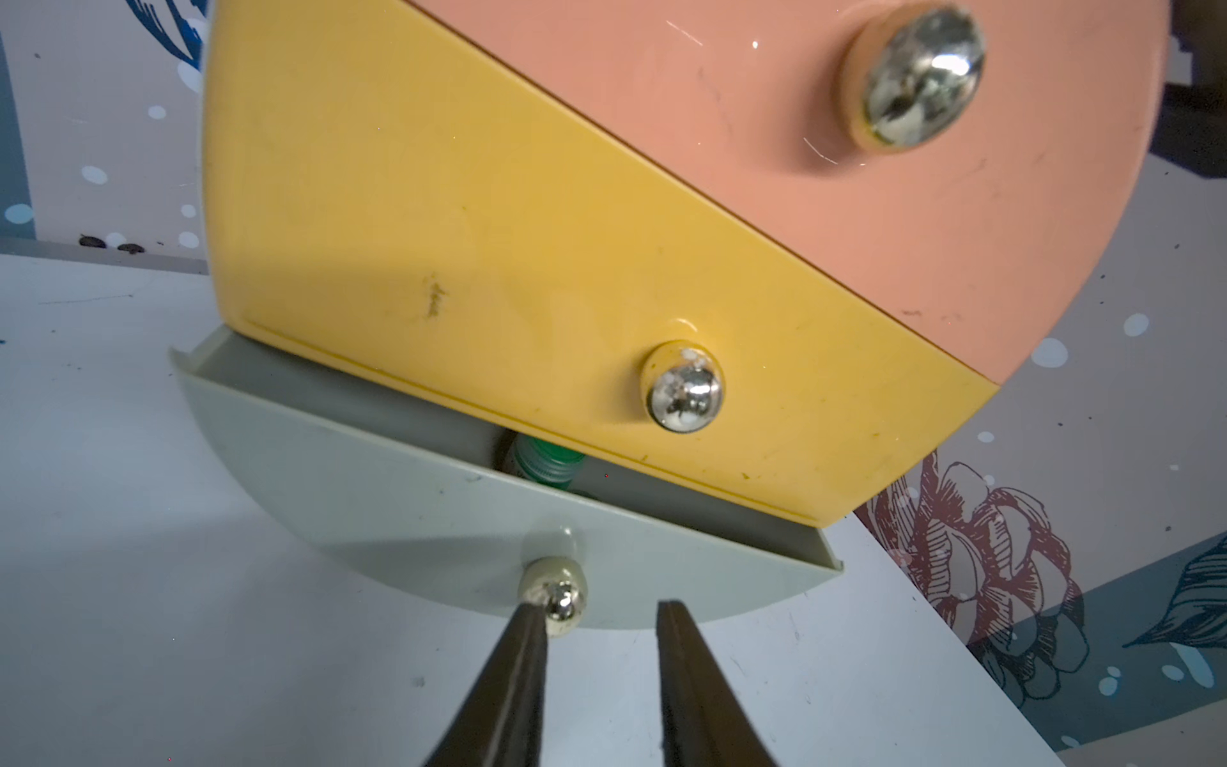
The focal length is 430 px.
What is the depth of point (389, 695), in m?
0.150
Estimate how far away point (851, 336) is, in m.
0.092
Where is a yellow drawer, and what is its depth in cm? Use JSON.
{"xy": [445, 241], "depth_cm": 7.1}
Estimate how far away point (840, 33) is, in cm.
6.4
